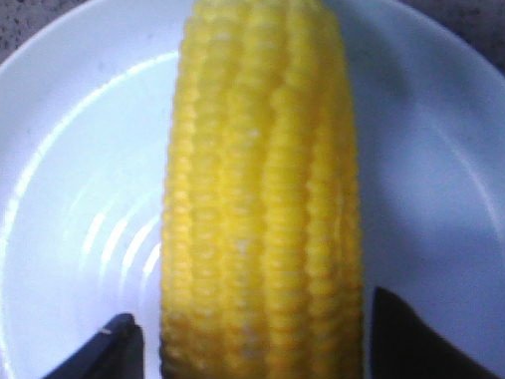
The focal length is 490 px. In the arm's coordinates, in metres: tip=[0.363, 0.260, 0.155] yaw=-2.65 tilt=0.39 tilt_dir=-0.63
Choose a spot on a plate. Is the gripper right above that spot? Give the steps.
Plate: at (49, 173)
Where the gripper would land: (263, 346)
Gap right in the image ≈ -0.069 m
Gap up in the image ≈ 0.045 m
Image right, in the arm's axes = (cos(yaw), sin(yaw)) = (cos(-2.65), sin(-2.65)) = (-0.882, -0.472)
Image up, in the arm's axes = (-sin(yaw), cos(yaw)) = (0.472, -0.882)
Move = gap right * image right + gap up * image up = -0.069 * (-0.882, -0.472) + 0.045 * (0.472, -0.882) = (0.082, -0.007) m
Goal = tip + move = (0.363, 0.260) + (0.082, -0.007) = (0.445, 0.253) m
Distance to move = sqrt(0.082^2 + (-0.007)^2) = 0.082 m
Lined up (within 0.02 m)? 0.082 >= 0.02, so no
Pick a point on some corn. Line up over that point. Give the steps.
Corn: at (261, 312)
Where the gripper would land: (263, 346)
Gap right in the image ≈ 0.003 m
Gap up in the image ≈ 0.013 m
Image right, in the arm's axes = (cos(yaw), sin(yaw)) = (cos(-2.65), sin(-2.65)) = (-0.882, -0.472)
Image up, in the arm's axes = (-sin(yaw), cos(yaw)) = (0.472, -0.882)
Move = gap right * image right + gap up * image up = 0.003 * (-0.882, -0.472) + 0.013 * (0.472, -0.882) = (0.003, -0.013) m
Goal = tip + move = (0.363, 0.260) + (0.003, -0.013) = (0.366, 0.247) m
Distance to move = sqrt(0.003^2 + (-0.013)^2) = 0.013 m
Already lined up (within 0.02 m)? 0.013 < 0.02, so yes
